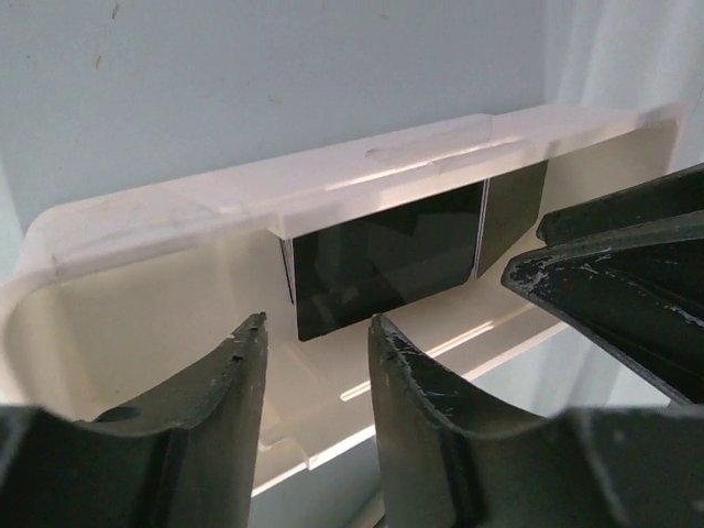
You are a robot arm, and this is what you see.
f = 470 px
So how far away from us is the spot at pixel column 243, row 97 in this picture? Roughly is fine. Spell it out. One hundred sixty-two millimetres
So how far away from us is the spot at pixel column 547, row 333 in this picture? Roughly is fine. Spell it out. Two hundred twenty-seven millimetres
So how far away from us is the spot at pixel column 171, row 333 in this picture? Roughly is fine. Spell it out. One hundred eighty millimetres
